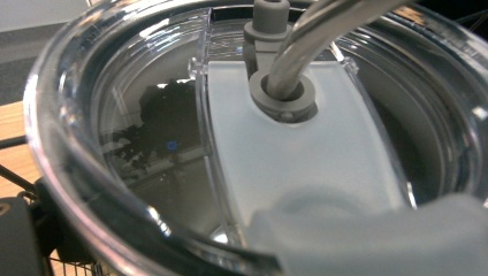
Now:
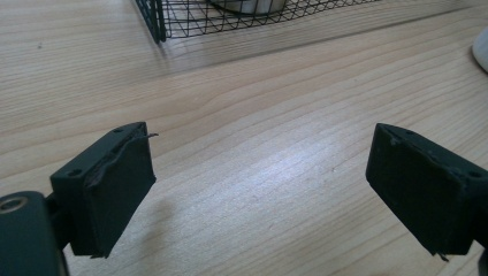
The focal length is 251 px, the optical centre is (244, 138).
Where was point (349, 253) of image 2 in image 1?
out of view
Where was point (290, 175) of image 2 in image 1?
out of view
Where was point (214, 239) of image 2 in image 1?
out of view
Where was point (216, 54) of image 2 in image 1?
out of view
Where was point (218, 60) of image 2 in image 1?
out of view
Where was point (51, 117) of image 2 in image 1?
out of view
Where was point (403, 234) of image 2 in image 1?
out of view
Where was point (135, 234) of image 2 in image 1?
out of view
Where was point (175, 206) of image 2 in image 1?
out of view
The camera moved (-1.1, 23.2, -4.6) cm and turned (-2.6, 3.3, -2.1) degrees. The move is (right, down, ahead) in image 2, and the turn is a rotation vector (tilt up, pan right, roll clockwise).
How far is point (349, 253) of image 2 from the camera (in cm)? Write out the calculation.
Same point in image 1: out of view, so can't triangulate
Depth by eye ≈ 11.9 cm
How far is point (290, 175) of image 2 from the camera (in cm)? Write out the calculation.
Same point in image 1: out of view, so can't triangulate
Depth by eye ≈ 13.9 cm
